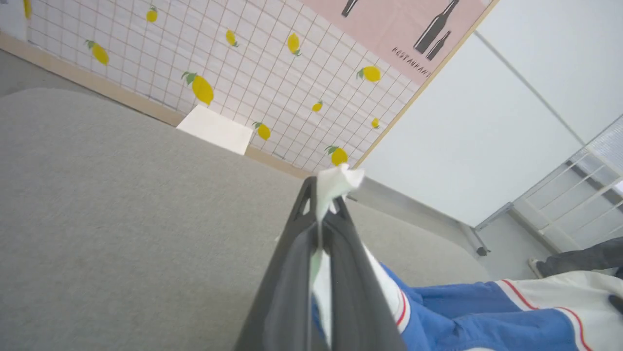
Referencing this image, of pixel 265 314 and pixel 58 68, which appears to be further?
pixel 58 68

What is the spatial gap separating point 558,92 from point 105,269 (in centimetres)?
155.9

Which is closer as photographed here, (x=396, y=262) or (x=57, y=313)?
(x=57, y=313)

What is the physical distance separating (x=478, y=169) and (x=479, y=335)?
1.400 metres

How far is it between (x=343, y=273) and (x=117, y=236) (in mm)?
280

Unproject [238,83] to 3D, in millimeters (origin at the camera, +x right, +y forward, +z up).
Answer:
(-253, 836, 291)

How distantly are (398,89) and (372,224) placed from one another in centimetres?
57.1

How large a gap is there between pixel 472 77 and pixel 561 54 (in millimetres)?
345

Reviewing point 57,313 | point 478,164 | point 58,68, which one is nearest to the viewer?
point 57,313

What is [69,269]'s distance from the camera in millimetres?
201

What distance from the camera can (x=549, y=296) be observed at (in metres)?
0.280

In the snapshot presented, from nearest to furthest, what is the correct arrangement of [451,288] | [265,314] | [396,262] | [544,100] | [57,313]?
[265,314], [57,313], [451,288], [396,262], [544,100]

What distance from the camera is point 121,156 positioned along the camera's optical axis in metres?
0.315

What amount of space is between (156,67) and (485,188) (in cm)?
179.6

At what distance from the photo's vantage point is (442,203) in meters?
1.500

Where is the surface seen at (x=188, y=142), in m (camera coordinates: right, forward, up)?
(-0.211, 0.408, 0.041)

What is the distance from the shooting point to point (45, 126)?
29.3 cm

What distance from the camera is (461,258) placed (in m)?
0.638

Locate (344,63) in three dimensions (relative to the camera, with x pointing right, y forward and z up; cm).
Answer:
(11.6, 80.5, 35.0)

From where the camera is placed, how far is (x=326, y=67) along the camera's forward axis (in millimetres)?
813

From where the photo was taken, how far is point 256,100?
2.865 ft

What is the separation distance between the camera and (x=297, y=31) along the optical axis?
0.744 meters

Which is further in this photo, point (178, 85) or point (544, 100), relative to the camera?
point (544, 100)
